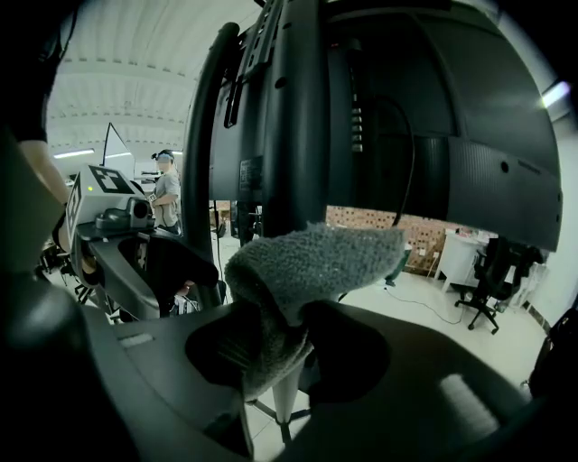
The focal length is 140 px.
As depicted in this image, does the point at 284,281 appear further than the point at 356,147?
No

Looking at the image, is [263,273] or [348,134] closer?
[263,273]

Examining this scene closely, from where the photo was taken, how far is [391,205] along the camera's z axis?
0.14 metres

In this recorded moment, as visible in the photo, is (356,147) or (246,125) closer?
(356,147)

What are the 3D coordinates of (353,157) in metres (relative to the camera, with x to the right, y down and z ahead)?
(0.077, -0.088, 0.145)

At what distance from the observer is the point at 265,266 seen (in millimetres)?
90

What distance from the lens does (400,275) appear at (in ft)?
5.83

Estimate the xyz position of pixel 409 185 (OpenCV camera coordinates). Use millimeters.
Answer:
(135, -51, 121)

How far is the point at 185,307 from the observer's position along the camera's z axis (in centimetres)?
44.0

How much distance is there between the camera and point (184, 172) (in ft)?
0.61

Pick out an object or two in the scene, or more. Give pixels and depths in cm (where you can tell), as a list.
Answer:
- pole (299, 134)
- grey cloth (306, 263): 8.6 cm

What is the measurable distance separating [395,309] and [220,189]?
182.1 centimetres

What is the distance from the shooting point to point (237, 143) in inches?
9.62

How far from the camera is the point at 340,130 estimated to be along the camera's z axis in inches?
5.68

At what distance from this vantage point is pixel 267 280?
8.9cm

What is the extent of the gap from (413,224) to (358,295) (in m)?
1.50

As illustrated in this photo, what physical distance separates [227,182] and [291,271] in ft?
0.91

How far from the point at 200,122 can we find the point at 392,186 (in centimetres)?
30.5
